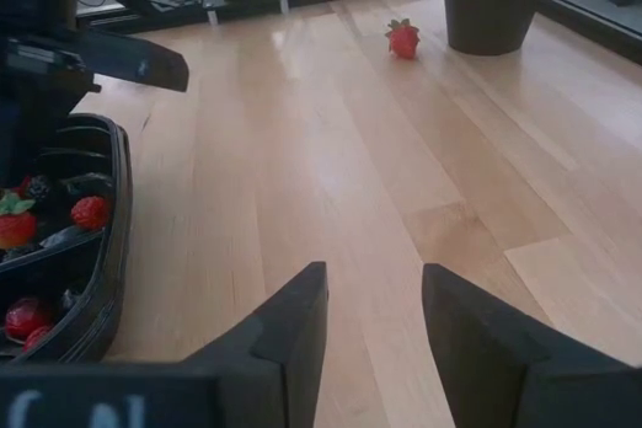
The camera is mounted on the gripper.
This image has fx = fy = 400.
Question: How far must I push the gripper forward so the fingertips line up with the plant pot near x=487, y=23?
Answer: about 34.9 cm

Question: Please give the horizontal and the vertical move that line up the jaws with the red berry near x=28, y=315.
Answer: 16.6 cm to the left, 5.7 cm down

Question: How big is the sideways gap from the hand to the plant pot near x=487, y=23, and which way?
Answer: 13.5 cm to the right

Question: Please tell me if, in the camera image, the end effector must shift up or down to be aimed at the plant pot near x=487, y=23.
Answer: up

Question: What is the projected distance from the fingertips to the red berry near x=28, y=315 along the approach direction?
Answer: about 7.1 cm

